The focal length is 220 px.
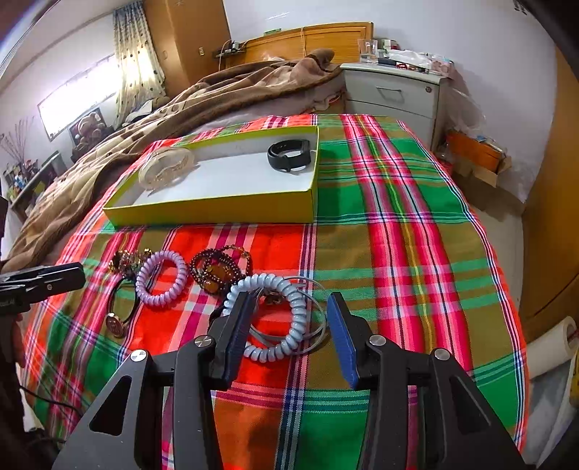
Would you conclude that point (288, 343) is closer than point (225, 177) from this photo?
Yes

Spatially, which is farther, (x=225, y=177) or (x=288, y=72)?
(x=288, y=72)

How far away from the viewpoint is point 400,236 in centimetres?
16.4

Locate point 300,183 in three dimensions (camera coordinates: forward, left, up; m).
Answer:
(0.227, -0.013, 0.061)

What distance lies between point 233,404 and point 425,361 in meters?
0.104

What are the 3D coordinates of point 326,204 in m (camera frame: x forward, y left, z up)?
(0.201, -0.036, 0.035)

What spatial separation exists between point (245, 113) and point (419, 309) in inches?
26.82

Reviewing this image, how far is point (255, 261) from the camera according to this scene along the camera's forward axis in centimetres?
17.0

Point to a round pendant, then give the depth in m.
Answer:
(115,325), 0.133 m

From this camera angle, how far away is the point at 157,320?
14.4 cm

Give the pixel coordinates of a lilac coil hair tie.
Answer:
[163,278]

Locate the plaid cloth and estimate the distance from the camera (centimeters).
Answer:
(397,253), 15.5 centimeters

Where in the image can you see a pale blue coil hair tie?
(269, 316)

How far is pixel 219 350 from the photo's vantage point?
0.073m

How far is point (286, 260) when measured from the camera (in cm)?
16.7

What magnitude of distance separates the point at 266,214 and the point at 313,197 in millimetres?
43

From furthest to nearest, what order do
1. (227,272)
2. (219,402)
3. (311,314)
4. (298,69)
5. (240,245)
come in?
1. (298,69)
2. (240,245)
3. (227,272)
4. (311,314)
5. (219,402)

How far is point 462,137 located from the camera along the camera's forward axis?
0.674 metres

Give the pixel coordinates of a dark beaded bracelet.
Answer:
(216, 270)

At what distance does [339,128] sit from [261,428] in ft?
1.242

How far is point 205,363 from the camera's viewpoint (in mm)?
68

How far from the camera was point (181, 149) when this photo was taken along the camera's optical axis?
0.281m
